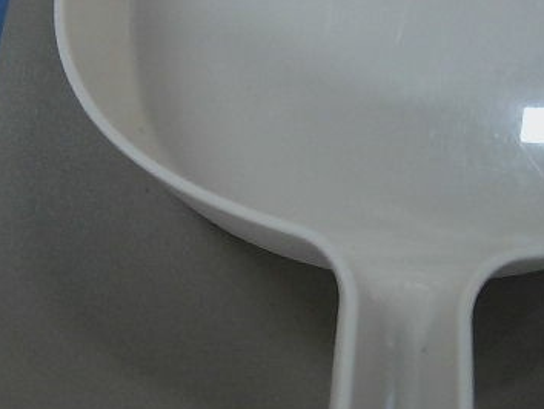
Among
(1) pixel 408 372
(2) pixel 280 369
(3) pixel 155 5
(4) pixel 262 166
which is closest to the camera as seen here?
(1) pixel 408 372

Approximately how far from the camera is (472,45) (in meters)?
0.256

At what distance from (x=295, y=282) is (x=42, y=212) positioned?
3.47 inches

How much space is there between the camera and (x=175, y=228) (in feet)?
0.785

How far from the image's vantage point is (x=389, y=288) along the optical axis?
0.179 metres

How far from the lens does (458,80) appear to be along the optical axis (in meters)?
0.252

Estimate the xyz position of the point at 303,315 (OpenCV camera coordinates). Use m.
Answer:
(0.010, 0.036, 0.228)

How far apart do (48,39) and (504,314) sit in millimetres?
186

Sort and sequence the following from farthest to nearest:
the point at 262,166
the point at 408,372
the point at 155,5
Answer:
the point at 155,5 > the point at 262,166 > the point at 408,372

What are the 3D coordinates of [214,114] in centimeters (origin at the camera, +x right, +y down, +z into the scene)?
(-2.0, -3.1, 25.1)

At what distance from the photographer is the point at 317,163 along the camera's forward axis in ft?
0.801

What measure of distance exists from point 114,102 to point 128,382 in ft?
0.297

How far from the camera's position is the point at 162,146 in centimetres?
24.8

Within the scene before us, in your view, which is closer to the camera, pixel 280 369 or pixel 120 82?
pixel 280 369

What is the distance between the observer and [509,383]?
0.716 feet

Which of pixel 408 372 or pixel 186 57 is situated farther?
pixel 186 57

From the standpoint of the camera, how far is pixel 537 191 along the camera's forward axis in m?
0.237

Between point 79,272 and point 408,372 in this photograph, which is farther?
point 79,272

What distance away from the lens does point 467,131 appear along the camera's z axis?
245 mm

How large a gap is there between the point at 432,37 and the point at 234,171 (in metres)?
0.087

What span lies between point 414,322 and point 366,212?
6.8 cm

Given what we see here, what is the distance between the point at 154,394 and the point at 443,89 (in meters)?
0.142

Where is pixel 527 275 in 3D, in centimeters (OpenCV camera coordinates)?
(8.3, 2.3, 22.8)
